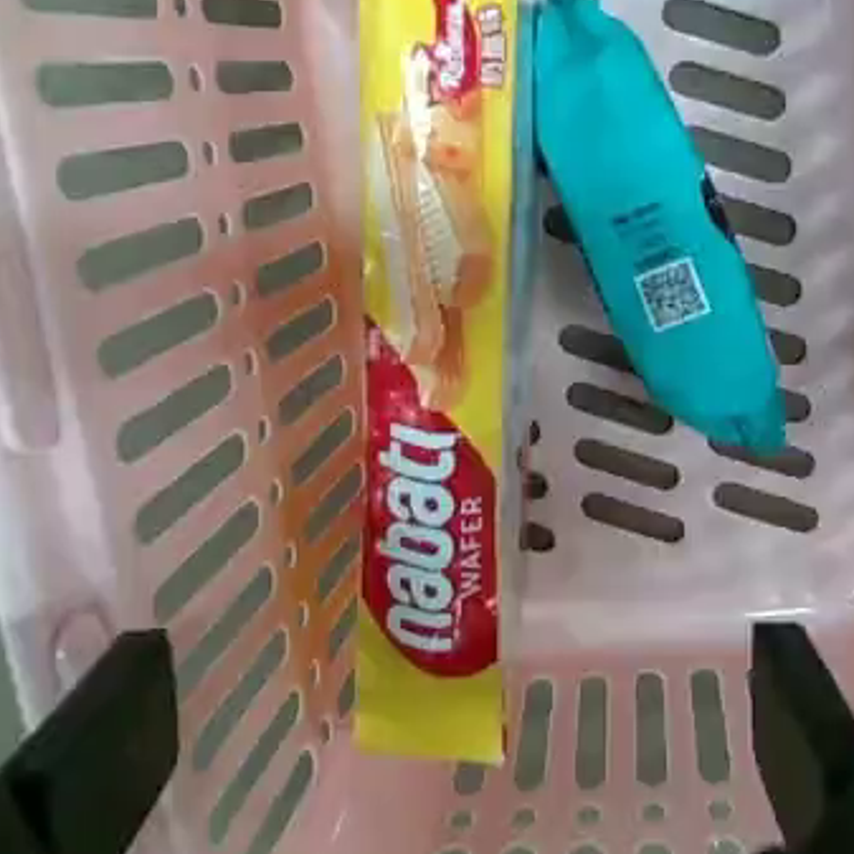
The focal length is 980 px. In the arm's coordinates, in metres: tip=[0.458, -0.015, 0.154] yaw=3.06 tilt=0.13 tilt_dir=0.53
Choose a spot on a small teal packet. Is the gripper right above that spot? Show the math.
Small teal packet: at (642, 254)
Going straight down, the gripper lands at: (522, 470)
Error right in the image ≈ 0.026 m
Error up in the image ≈ 0.045 m
Image right, in the arm's axes = (cos(yaw), sin(yaw)) = (cos(3.06), sin(3.06)) = (-0.997, 0.082)
Image up, in the arm's axes = (-sin(yaw), cos(yaw)) = (-0.082, -0.997)
Move = error right × image right + error up × image up = 0.026 × (-0.997, 0.082) + 0.045 × (-0.082, -0.997) = (-0.030, -0.043) m
Target = tip + move = (0.458, -0.015) + (-0.030, -0.043) = (0.428, -0.058) m
Distance to move = √((-0.030)² + (-0.043)²) = 0.052 m
Lined up (within 0.02 m)? 0.052 ≥ 0.02, so no
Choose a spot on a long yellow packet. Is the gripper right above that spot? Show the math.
Long yellow packet: at (434, 487)
Going straight down, the gripper lands at: (522, 470)
Error right in the image ≈ -0.017 m
Error up in the image ≈ 0.003 m
Image right, in the arm's axes = (cos(yaw), sin(yaw)) = (cos(3.06), sin(3.06)) = (-0.997, 0.082)
Image up, in the arm's axes = (-sin(yaw), cos(yaw)) = (-0.082, -0.997)
Move = error right × image right + error up × image up = -0.017 × (-0.997, 0.082) + 0.003 × (-0.082, -0.997) = (0.017, -0.004) m
Target = tip + move = (0.458, -0.015) + (0.017, -0.004) = (0.475, -0.019) m
Distance to move = √(0.017² + (-0.004)²) = 0.017 m
Lined up (within 0.02 m)? 0.017 < 0.02, so yes
